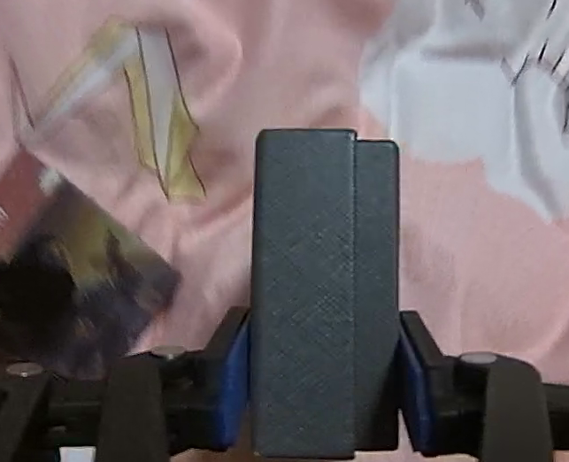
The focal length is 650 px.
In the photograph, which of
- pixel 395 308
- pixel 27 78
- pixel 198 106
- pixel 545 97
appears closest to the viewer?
pixel 395 308

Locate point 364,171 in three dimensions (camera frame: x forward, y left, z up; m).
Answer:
(0.139, -0.017, 0.013)

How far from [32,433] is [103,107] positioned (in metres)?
0.192

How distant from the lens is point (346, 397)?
0.127 meters

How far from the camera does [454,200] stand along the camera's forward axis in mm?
284

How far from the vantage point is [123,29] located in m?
0.249

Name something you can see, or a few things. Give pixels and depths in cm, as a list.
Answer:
- dark grey box [325,281]: 13.2 cm

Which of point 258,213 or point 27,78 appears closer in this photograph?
point 258,213

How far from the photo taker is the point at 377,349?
0.426 ft

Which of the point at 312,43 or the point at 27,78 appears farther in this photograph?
the point at 312,43

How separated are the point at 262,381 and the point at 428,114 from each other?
20.7 centimetres

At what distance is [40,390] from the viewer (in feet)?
0.290

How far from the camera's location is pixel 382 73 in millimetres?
305

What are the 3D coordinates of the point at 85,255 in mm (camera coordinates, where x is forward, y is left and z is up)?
(203, 63, -8)

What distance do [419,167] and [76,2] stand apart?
16.4 centimetres

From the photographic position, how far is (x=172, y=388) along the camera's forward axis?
10.3 cm

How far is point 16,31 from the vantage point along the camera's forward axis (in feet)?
0.773
